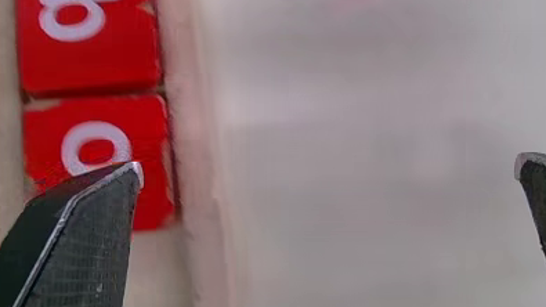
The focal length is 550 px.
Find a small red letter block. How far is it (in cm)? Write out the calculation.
Pixel: (85, 18)
Endpoints: (18, 35), (156, 24)
Size in pixels = √((156 − 18)² + (35 − 24)²) = 138 px
Physical size ≈ 3.0 cm
Distance = focal length × physical size ÷ size in pixels = 550 × 3.0 ÷ 138 = 12.0 cm
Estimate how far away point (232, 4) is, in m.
0.137
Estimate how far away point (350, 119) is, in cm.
13.4
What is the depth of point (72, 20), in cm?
12.4
